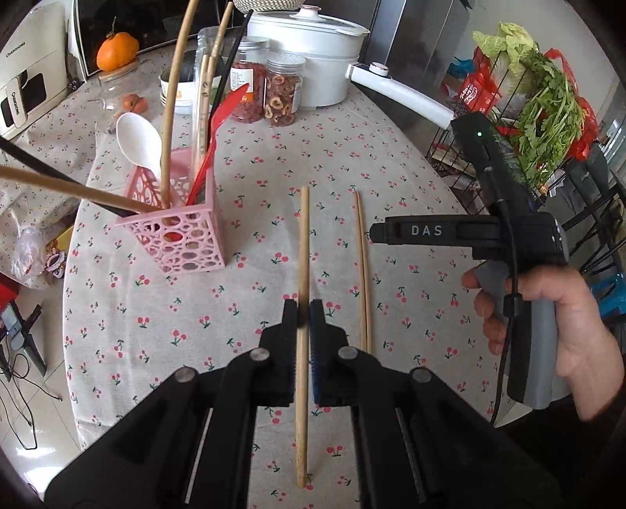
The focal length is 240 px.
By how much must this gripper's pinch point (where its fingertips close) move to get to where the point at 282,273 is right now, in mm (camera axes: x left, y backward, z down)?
(19, -109, -8)

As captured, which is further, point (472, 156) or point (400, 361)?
point (400, 361)

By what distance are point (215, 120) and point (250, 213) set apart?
0.138 m

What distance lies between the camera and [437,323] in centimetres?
22.7

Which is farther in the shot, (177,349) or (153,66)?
(153,66)

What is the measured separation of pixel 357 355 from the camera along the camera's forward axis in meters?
0.074

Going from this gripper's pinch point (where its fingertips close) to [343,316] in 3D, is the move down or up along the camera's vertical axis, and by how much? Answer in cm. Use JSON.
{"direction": "down", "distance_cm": 3.3}

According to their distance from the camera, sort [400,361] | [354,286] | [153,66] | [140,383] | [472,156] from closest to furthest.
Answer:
[472,156] → [140,383] → [400,361] → [354,286] → [153,66]

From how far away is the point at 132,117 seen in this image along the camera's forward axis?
0.133 metres

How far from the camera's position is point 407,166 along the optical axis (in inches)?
14.26

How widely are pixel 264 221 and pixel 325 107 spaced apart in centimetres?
30.8

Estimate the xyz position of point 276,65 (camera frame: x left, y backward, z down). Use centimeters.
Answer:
(3.7, -27.0, -25.8)

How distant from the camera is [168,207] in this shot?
0.589 ft

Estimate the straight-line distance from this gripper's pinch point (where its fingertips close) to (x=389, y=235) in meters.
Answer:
0.078

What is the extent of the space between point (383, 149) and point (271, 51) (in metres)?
0.251

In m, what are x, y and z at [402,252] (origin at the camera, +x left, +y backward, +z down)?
(-0.120, -0.273, 0.007)

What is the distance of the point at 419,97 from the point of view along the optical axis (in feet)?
1.047

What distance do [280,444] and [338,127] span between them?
1.500ft

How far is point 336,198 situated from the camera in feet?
0.993

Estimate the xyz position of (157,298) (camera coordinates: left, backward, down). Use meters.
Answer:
(0.144, -0.205, 0.051)

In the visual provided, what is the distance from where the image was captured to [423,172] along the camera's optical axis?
361 millimetres

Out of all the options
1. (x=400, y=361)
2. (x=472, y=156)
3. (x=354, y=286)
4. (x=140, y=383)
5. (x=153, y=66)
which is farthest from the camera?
(x=153, y=66)

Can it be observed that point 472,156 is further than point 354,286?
No

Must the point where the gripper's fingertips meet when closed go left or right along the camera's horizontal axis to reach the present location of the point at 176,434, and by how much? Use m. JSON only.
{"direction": "left", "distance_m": 0.032}

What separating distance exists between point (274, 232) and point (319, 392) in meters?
0.210

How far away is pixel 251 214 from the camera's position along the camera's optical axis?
10.67 inches

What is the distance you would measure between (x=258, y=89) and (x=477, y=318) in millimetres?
447
